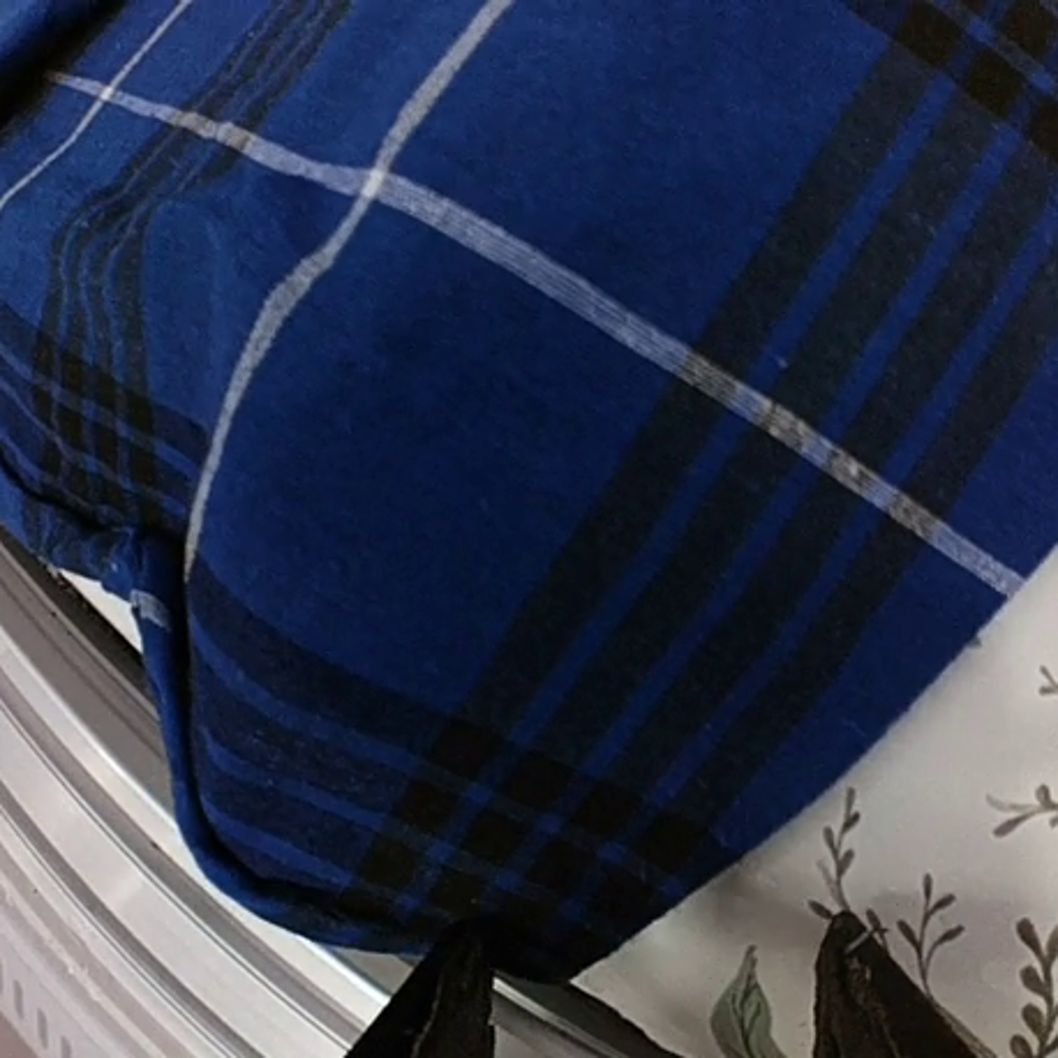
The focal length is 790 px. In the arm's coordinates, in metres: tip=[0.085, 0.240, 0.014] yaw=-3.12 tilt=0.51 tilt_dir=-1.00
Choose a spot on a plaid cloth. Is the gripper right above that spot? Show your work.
Plaid cloth: pixel (553, 403)
Spot straight below the gripper: (667, 929)
Error right in the picture ≈ -0.003 m
Error up in the picture ≈ 0.066 m
Picture right, in the arm's axes = (cos(yaw), sin(yaw)) = (cos(-3.12), sin(-3.12)) = (-1.000, -0.022)
Picture up, in the arm's axes = (-sin(yaw), cos(yaw)) = (0.022, -1.000)
Move = error right × picture right + error up × picture up = -0.003 × (-1.000, -0.022) + 0.066 × (0.022, -1.000) = (0.004, -0.066) m
Goal = tip + move = (0.085, 0.240) + (0.004, -0.066) = (0.089, 0.174) m
Length of the move = √(0.004² + (-0.066)²) = 0.066 m
Lined up (within 0.02 m)? 0.066 ≥ 0.02, so no
